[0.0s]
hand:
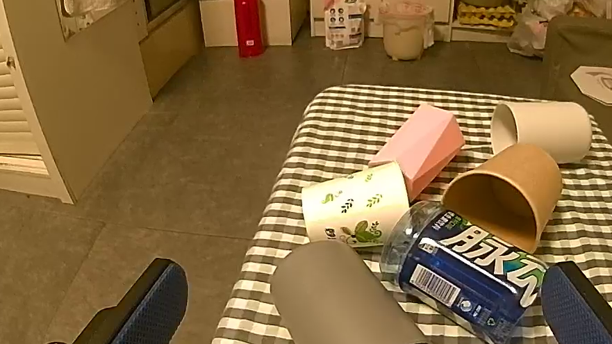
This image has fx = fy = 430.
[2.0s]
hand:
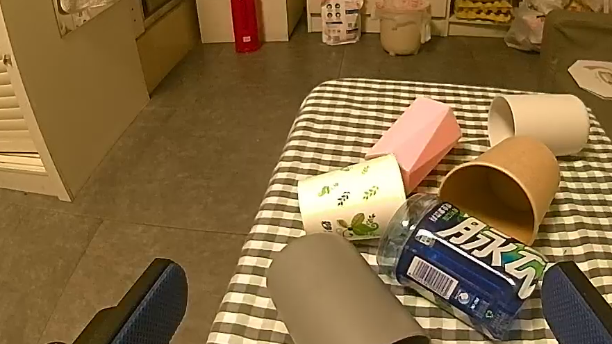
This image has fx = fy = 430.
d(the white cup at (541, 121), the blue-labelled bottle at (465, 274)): 22 cm
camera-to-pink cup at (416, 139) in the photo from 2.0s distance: 40 cm
